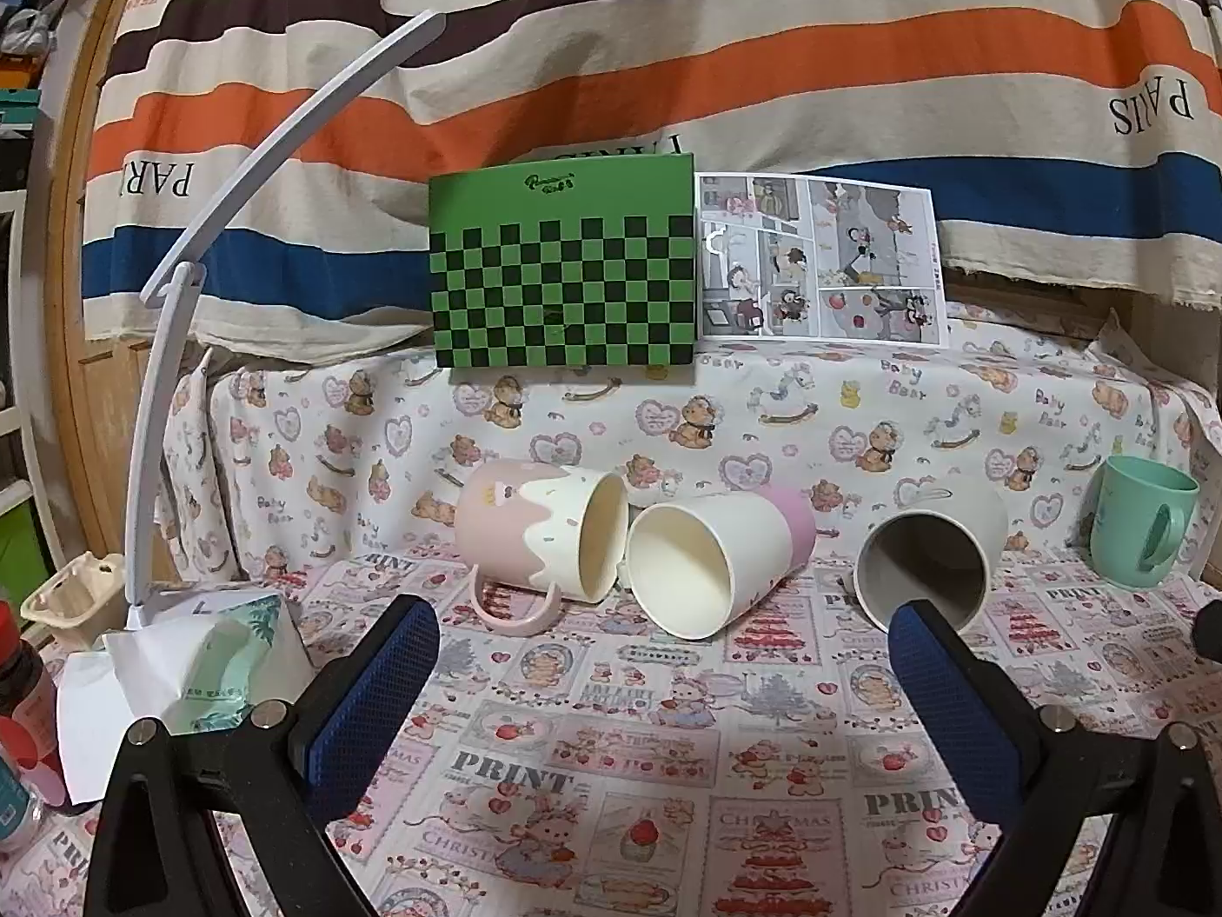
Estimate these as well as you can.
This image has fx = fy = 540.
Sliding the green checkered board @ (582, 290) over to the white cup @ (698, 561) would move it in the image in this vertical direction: down.
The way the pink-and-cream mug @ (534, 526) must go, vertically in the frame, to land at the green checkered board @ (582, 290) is up.
